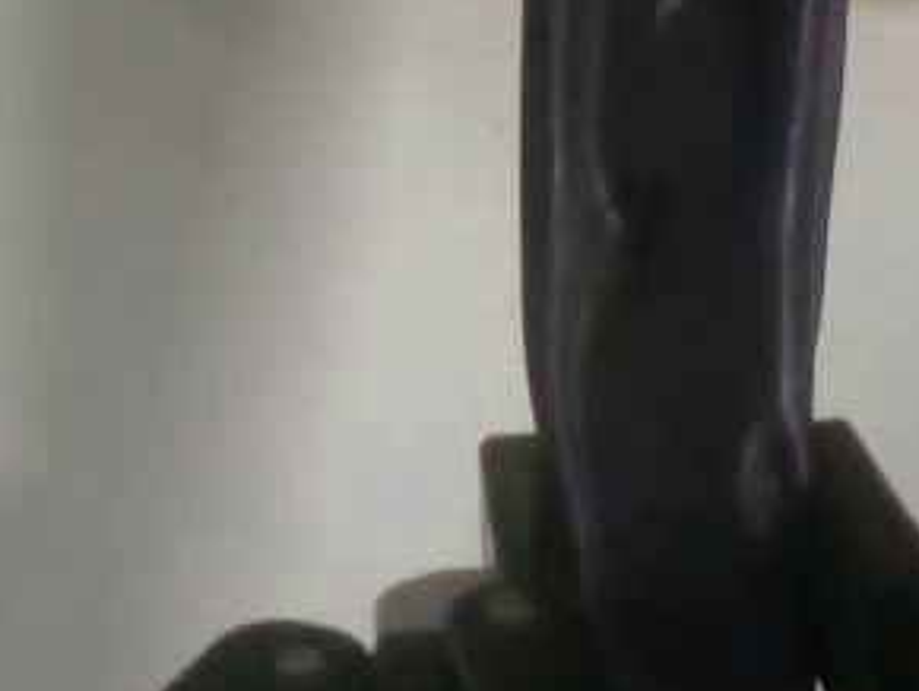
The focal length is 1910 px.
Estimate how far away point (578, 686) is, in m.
0.12
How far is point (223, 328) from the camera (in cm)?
29.5
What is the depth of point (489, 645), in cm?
13.2
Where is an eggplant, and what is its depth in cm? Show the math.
Location: (692, 156)
Opposite edges: (519, 138), (836, 152)
Size in pixels = √((836 − 519)² + (152 − 138)²) = 317 px
Real size ≈ 2.8 cm
Depth = focal length × real size ÷ size in pixels = 1910 × 2.8 ÷ 317 = 16.9 cm
